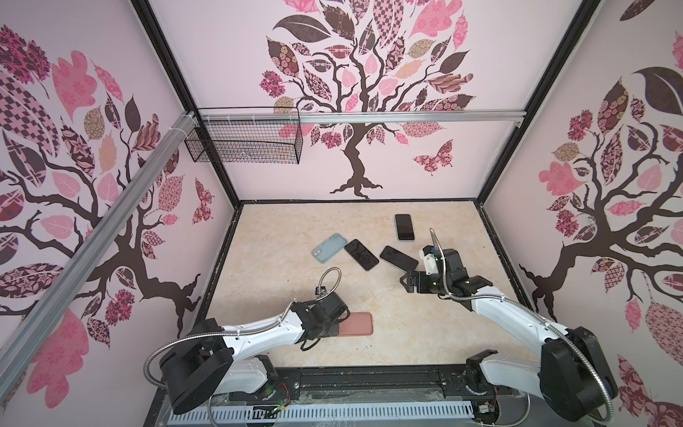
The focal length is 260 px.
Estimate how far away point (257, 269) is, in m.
1.00
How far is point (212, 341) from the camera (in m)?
0.47
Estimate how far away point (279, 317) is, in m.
0.55
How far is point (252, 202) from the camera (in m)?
1.26
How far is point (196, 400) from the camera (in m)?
0.44
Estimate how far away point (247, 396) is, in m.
0.73
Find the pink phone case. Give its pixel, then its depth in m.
(404, 230), 1.140 m
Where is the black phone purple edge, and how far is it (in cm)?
(366, 263), 100.1 cm
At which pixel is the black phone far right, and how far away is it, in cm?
(401, 260), 103.6 cm
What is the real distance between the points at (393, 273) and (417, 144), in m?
0.54
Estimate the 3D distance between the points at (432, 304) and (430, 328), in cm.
8.6
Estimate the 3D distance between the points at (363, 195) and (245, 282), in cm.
65.2
